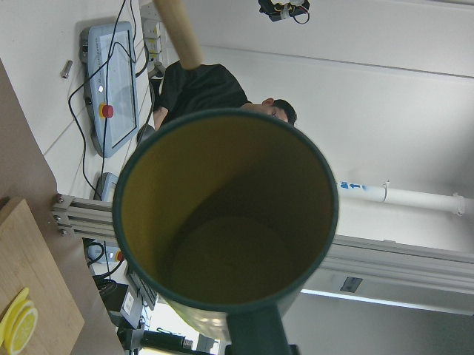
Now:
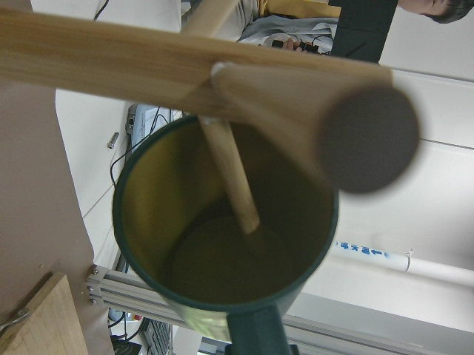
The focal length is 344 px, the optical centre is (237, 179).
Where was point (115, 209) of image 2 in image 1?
on the gripper
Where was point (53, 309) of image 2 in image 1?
[16, 235]
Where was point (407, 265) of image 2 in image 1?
[384, 196]
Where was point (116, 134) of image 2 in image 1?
[69, 62]
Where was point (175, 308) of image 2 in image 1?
on the gripper
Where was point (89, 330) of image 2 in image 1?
[64, 264]
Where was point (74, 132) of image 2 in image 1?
[17, 55]
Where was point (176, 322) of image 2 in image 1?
hidden
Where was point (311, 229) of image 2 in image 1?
on the gripper
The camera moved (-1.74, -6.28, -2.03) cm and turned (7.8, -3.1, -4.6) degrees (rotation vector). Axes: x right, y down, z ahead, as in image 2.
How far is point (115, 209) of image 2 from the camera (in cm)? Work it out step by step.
Match in image 1: it moves with the camera, so can't triangulate
Depth by eye ≈ 11.6 cm
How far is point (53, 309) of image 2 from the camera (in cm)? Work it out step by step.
Match in image 1: (16, 235)
Lens distortion: small
Without the rotation = (16, 235) rotated by (-7.8, 3.1, 4.6) degrees = (30, 264)
Disparity in y = 264 - 309 = -45 px
Pixels from centre = 264 - 179 = 85 px
Depth = (focal length × move down - pixels from centre × move ahead) / disparity = (344 × (-6.28) - 85 × (-2.03)) / (-45) = (-2160.32 - (-172.55)) / (-45) = -1987.77 / (-45) = 44.2 cm
